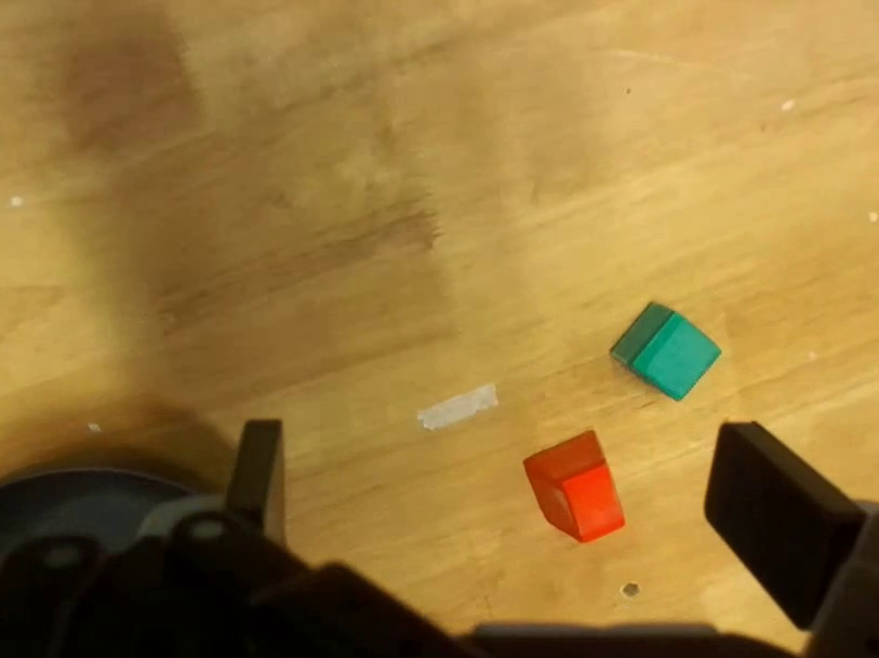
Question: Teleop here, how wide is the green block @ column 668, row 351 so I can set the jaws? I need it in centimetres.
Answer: About 4.3 cm, judging by the image.

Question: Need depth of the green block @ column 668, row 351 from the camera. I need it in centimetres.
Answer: 38.2 cm or so.

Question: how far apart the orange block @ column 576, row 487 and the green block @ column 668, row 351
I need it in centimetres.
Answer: My estimate is 7.9 cm.

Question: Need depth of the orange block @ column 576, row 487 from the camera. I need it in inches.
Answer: Looks like 15.1 in.

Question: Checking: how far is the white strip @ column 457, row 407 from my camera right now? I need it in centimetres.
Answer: Approximately 38.8 cm.

